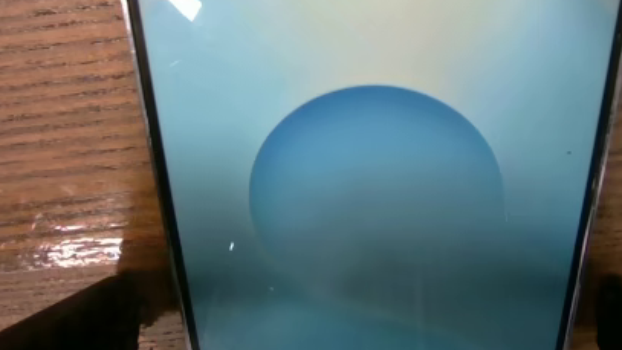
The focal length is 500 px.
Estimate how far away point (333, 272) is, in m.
0.09
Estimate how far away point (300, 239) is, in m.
0.08
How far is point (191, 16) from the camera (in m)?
0.07
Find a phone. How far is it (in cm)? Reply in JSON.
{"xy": [379, 29], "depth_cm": 7.0}
